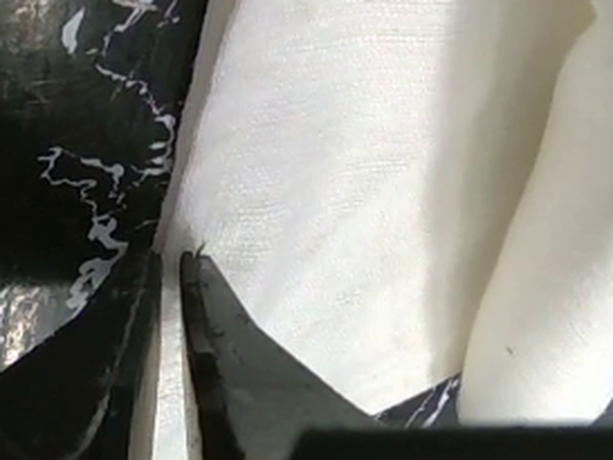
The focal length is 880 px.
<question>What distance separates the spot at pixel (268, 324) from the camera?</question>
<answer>0.109 m</answer>
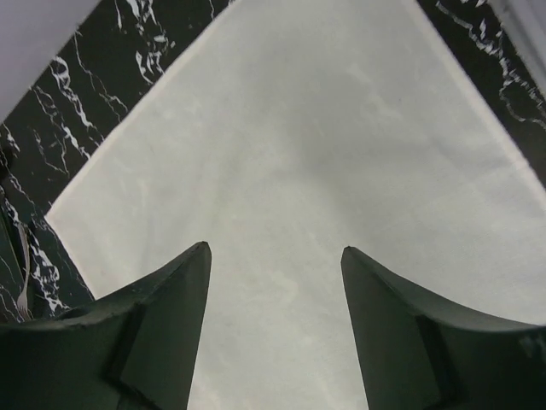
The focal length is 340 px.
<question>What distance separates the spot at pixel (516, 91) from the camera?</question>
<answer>0.238 m</answer>
